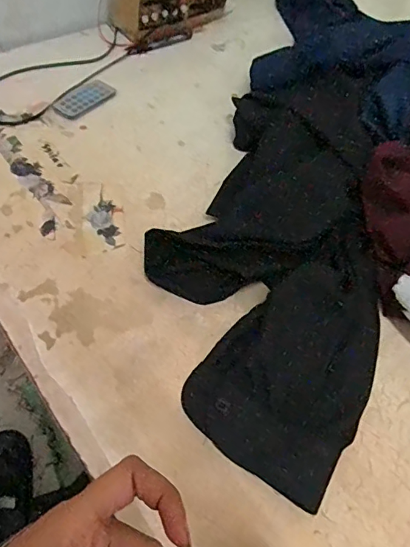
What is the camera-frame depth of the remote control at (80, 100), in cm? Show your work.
Edges: (58, 114), (108, 84)
Actual span across the line of sight ≈ 7.8 cm
Apparent span = √((108 − 58)² + (114 − 84)²) = 58 px
Focal length ≈ 470 px
Depth = focal length × actual span / apparent span = 470 × 7.8 / 58 = 63.2 cm
